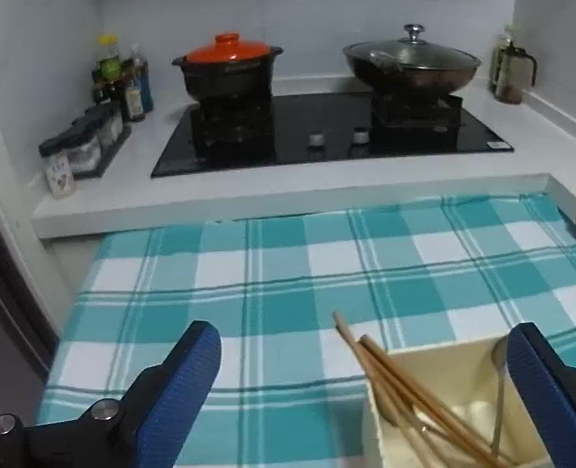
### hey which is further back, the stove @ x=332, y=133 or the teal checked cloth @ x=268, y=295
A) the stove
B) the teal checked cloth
A) the stove

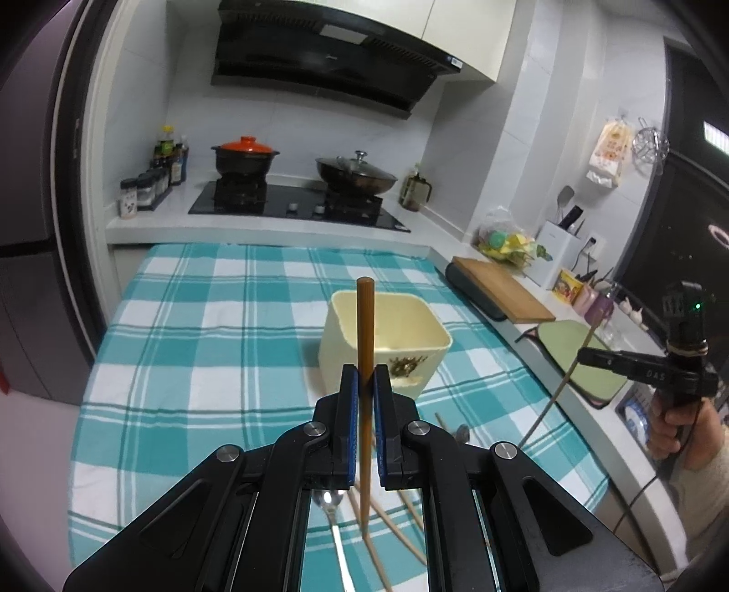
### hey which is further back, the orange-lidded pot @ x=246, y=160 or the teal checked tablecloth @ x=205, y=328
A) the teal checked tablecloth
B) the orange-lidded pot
B) the orange-lidded pot

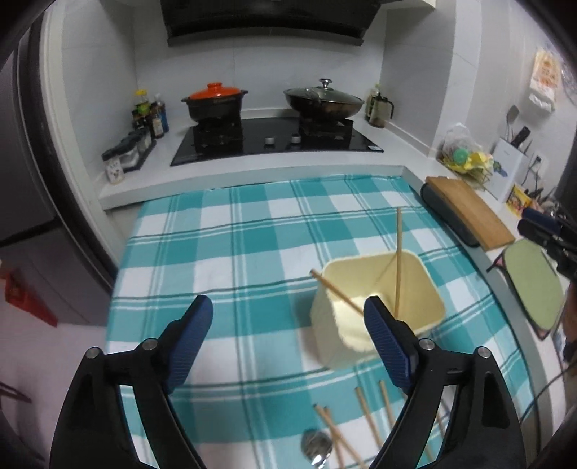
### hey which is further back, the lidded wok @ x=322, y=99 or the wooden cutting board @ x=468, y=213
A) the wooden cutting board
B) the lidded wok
B) the lidded wok

